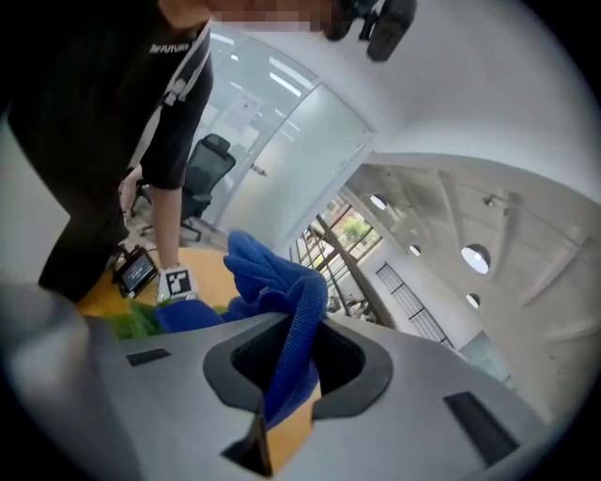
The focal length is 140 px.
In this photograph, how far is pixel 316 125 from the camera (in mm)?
1406

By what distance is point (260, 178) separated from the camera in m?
1.638

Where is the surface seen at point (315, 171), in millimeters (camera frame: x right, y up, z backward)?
(178, 871, -1660)

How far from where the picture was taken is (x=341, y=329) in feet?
0.237

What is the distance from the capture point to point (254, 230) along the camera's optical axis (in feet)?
6.389

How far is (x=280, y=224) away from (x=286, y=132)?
1172 millimetres

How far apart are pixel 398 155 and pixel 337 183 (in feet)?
2.587

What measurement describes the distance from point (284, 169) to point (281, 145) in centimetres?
29.5

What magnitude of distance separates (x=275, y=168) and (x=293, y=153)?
0.924 ft

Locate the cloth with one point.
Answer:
(282, 309)

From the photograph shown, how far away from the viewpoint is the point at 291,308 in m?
0.096

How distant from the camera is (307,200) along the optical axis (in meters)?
1.816

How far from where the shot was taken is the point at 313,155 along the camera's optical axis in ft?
5.151

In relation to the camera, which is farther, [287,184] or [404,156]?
[287,184]

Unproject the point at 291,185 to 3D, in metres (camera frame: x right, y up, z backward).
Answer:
(-0.129, 0.702, -1.714)

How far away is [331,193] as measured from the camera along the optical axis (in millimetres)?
1769

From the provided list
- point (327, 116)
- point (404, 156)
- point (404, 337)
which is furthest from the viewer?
point (327, 116)
